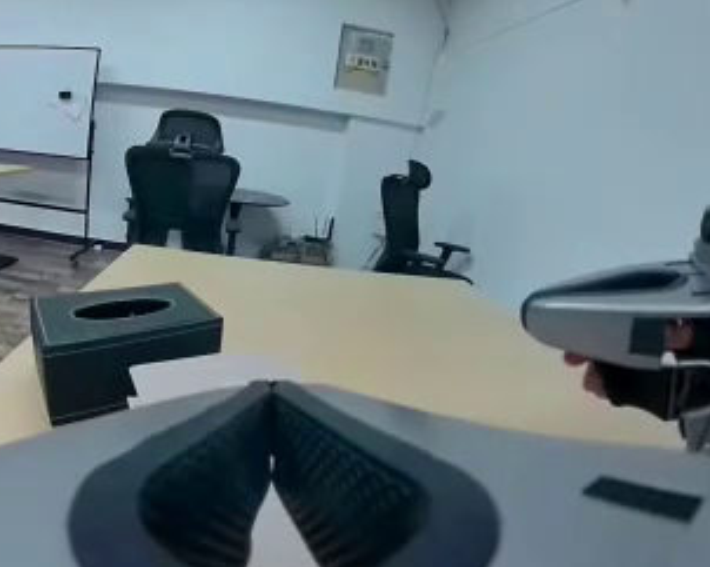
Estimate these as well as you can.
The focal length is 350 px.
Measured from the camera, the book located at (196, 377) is 30.9 cm away.
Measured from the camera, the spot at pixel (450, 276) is 243.7 cm away.
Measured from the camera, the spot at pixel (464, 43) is 235.8 cm away.
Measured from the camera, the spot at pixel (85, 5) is 170.3 cm away.
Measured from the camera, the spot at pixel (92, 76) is 184.0 cm away.
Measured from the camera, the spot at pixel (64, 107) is 185.3 cm away.
